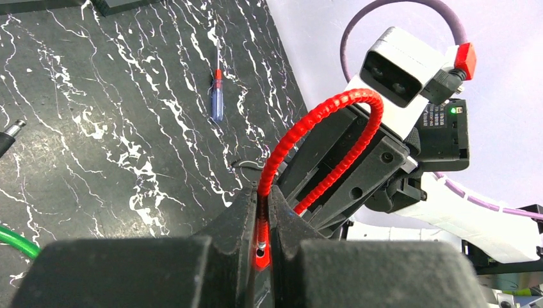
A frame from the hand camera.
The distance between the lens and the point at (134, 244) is 3.3 cm.
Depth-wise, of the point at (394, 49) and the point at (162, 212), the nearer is the point at (394, 49).
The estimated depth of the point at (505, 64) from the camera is 54.1 cm.
